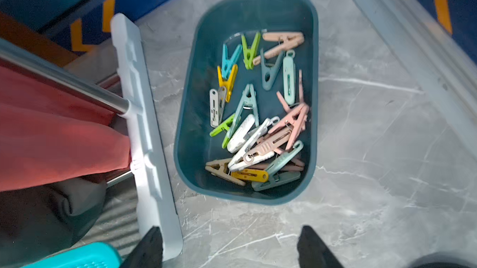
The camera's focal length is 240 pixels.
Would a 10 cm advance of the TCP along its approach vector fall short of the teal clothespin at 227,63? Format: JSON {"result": true}
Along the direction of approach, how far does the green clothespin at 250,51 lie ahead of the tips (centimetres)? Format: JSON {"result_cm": 28.9}
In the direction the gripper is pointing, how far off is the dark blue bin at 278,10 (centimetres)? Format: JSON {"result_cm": 28.9}
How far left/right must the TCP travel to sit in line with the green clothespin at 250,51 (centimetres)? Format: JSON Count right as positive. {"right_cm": 2.7}
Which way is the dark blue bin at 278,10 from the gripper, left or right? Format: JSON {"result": "right"}
